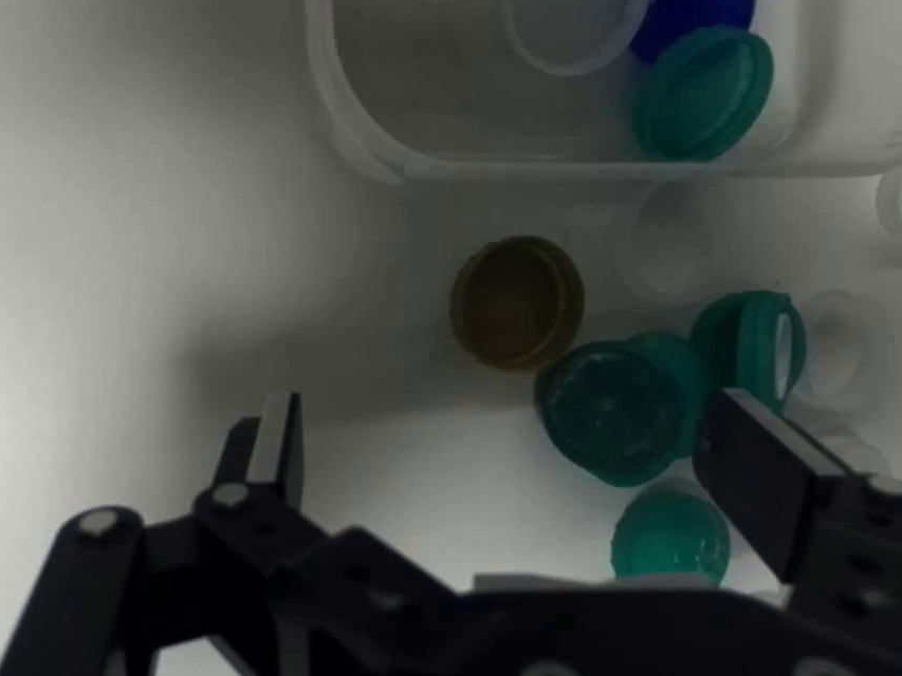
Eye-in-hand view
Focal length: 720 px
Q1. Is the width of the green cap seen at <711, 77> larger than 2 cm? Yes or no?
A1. Yes

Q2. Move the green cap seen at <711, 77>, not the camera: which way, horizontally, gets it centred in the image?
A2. Left

